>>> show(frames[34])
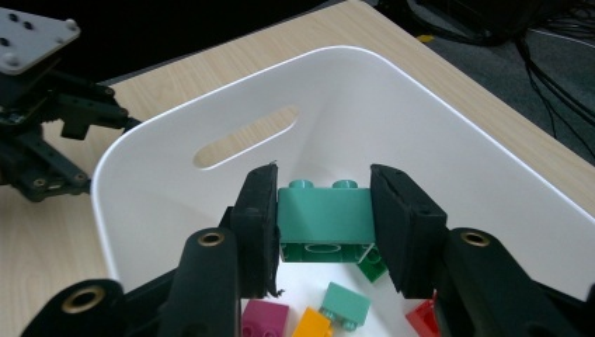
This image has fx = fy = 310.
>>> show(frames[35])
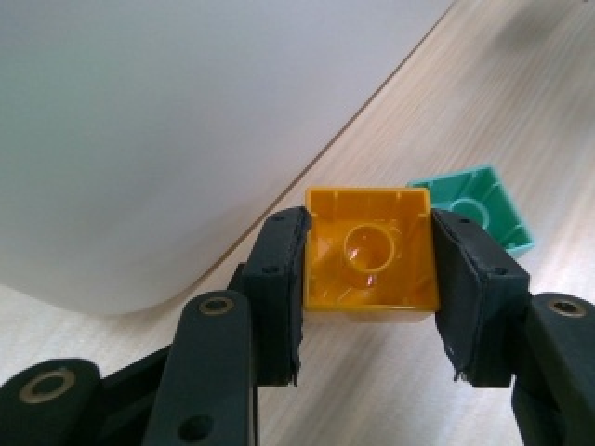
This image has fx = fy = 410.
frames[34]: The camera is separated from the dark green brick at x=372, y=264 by ten inches.
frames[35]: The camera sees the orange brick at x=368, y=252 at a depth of four inches.
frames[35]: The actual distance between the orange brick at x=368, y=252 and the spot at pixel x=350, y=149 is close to three inches.
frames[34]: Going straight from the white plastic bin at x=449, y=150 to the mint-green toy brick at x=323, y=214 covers five inches.
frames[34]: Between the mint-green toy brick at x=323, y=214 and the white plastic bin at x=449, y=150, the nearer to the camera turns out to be the mint-green toy brick.
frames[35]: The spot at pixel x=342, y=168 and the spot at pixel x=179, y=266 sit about three inches from each other.
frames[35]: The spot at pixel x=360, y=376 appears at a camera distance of five inches.
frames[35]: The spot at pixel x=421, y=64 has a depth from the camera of seven inches.
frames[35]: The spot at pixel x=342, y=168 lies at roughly six inches from the camera.
